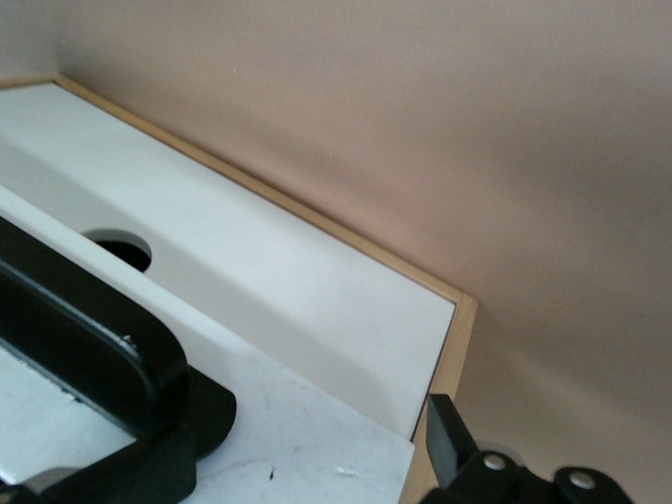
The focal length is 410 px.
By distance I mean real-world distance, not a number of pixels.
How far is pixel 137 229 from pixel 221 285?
0.06 metres

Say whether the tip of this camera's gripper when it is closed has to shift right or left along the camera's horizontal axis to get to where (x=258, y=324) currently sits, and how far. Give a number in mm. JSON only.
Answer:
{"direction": "left", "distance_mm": 28}

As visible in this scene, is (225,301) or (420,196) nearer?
(225,301)

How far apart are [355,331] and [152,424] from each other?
10.8cm

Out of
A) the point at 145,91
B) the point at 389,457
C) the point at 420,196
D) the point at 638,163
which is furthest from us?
the point at 145,91

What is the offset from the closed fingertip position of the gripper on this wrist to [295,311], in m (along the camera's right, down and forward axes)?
(-0.011, -0.030, 0.044)

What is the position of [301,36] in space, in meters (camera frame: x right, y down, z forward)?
(-0.019, -0.113, 0.210)

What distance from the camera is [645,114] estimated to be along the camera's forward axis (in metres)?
0.17

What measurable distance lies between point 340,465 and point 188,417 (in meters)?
0.06

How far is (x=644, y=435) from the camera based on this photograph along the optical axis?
244 mm

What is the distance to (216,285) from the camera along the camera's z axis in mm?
206

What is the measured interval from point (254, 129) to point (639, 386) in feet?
0.89

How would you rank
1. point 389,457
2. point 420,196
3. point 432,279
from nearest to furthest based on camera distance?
1. point 389,457
2. point 420,196
3. point 432,279

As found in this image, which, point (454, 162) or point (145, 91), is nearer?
point (454, 162)

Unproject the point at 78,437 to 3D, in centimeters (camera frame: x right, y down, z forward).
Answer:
(-8.4, 5.9, 13.0)

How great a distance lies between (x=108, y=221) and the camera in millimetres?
214

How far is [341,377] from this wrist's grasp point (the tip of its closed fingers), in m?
0.03

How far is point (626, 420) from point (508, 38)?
230 mm

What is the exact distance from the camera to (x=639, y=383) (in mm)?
228

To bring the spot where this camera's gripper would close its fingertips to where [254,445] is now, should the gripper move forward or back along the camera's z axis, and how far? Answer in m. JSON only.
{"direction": "back", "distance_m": 0.019}

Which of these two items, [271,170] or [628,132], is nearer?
[628,132]

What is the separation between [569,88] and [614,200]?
0.185 feet

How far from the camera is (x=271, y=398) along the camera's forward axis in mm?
159

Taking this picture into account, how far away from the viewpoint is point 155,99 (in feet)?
0.89

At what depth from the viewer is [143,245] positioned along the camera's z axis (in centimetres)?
21.1

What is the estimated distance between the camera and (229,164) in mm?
274

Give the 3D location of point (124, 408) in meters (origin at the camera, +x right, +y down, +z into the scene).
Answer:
(-0.069, 0.050, 0.130)
